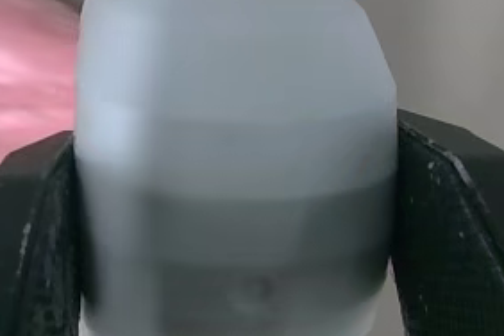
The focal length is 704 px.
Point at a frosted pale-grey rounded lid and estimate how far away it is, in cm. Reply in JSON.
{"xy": [233, 183], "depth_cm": 7.7}
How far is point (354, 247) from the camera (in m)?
0.083
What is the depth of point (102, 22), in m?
0.087
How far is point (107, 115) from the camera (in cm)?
8.1
